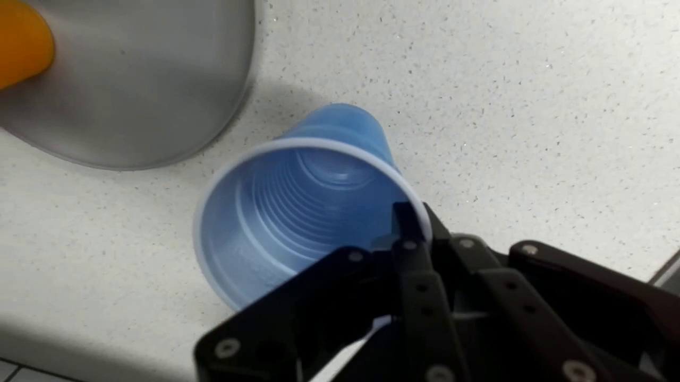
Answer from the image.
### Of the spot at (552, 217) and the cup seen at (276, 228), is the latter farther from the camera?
No

